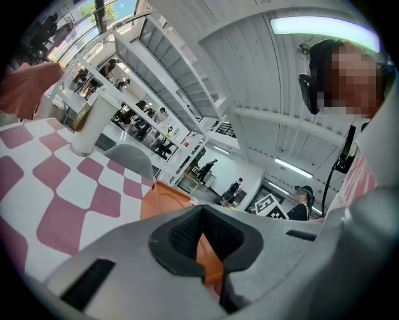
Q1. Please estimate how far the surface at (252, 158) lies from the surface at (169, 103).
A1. roughly 4.49 metres

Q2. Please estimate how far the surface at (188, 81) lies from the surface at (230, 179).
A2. roughly 4.53 metres

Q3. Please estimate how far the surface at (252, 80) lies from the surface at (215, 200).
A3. roughly 4.51 metres

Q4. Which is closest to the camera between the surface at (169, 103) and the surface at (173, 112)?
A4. That would be the surface at (169, 103).

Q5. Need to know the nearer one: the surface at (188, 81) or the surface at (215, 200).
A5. The surface at (188, 81) is closest.

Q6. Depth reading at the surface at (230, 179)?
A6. Close to 4.77 metres.

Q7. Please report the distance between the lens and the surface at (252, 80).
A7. 1.46 metres.

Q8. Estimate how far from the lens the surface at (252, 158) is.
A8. Maybe 4.45 metres.

